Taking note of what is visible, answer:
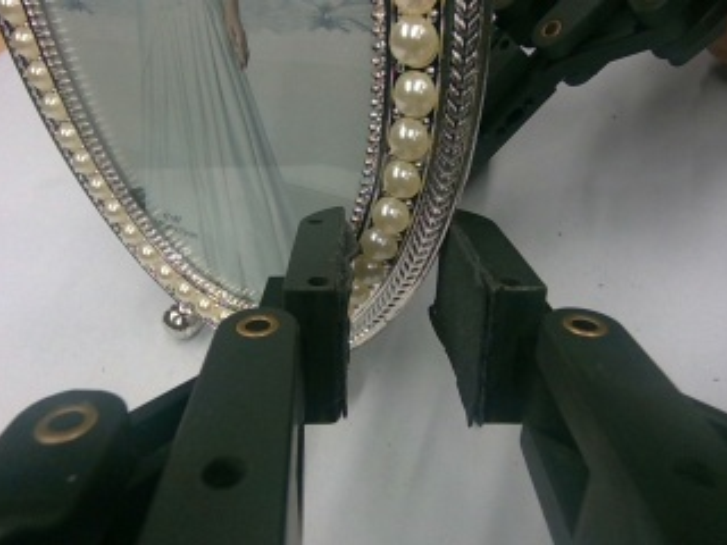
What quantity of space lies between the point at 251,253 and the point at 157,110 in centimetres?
4.4

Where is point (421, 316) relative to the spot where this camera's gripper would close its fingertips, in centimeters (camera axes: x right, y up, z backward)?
(1.4, -1.9, -4.9)

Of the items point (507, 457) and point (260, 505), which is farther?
point (507, 457)

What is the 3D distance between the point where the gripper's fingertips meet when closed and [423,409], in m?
0.055

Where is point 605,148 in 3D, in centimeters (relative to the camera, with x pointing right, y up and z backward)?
(9.0, 4.6, -18.2)

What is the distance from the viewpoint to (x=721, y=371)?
0.130m

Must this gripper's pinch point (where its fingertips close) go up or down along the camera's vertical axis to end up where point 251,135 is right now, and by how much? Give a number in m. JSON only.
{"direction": "up", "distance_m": 0.029}

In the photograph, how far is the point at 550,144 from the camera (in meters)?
0.188

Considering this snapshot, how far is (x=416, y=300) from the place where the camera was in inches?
6.32

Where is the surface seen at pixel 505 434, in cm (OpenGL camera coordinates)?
(3.8, -4.3, -13.1)

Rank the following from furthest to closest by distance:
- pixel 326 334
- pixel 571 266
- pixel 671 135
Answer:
pixel 671 135 > pixel 571 266 > pixel 326 334

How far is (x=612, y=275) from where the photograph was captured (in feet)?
0.499

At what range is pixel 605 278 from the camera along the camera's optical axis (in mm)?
152

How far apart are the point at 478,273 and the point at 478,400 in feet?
0.073

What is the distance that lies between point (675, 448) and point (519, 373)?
31 mm

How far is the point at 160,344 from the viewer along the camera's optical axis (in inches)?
6.67

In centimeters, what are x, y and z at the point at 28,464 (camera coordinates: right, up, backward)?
(-3.6, -2.1, -5.2)

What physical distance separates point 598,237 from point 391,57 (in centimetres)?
10.7

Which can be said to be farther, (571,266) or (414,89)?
(571,266)

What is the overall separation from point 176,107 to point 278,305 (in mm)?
69

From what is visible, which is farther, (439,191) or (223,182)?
(223,182)

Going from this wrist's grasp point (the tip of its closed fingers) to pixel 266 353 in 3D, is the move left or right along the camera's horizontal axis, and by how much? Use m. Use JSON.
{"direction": "left", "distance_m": 0.018}

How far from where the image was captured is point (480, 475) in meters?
0.127

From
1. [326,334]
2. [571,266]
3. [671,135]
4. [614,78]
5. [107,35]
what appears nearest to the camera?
[326,334]

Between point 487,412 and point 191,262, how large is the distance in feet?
0.327

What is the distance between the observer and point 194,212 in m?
0.141

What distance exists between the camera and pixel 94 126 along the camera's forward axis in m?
0.132
